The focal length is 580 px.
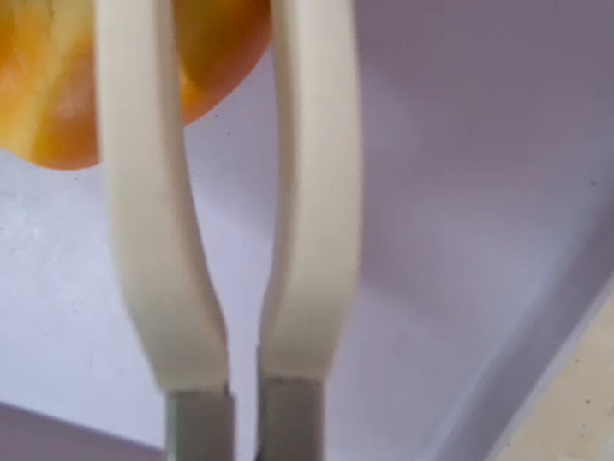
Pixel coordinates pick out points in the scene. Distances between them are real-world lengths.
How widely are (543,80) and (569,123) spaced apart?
12 millimetres

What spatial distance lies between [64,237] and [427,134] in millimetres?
87

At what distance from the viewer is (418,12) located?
12.2cm

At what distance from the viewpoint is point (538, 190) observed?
14.5 centimetres

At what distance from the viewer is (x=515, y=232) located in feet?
0.49

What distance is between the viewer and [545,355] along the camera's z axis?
15.9 centimetres

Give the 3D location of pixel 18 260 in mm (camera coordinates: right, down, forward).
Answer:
(-68, 6, 130)

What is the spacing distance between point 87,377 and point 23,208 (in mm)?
46

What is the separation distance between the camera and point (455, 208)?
14.4 cm

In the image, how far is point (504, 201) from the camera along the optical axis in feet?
0.48

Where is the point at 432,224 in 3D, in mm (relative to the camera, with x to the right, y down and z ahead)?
(29, -2, 145)

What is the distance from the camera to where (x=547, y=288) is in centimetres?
15.7

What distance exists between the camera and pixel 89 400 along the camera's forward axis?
0.15 m

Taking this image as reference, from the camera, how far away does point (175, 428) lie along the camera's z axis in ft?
0.20

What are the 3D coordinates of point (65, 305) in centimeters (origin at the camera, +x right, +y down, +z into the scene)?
(-6.0, 1.7, 13.7)

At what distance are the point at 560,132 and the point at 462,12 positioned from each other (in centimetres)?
3.7
